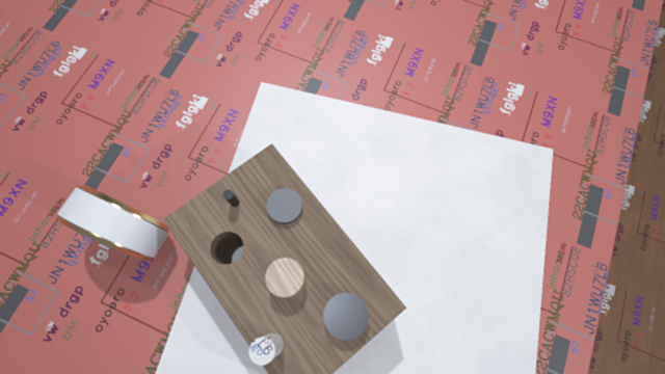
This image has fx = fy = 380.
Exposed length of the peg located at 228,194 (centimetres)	2.3 cm
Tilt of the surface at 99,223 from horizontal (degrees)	17 deg
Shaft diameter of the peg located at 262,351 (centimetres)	1.6 cm
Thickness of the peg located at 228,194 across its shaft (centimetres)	0.8 cm
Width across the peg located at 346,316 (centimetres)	3.3 cm
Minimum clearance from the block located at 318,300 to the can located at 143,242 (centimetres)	1.0 cm
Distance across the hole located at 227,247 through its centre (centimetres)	2.7 cm
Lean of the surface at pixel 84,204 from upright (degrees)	80 deg
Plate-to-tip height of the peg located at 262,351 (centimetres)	5.0 cm
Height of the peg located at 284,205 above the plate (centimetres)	0.7 cm
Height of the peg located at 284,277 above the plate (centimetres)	2.2 cm
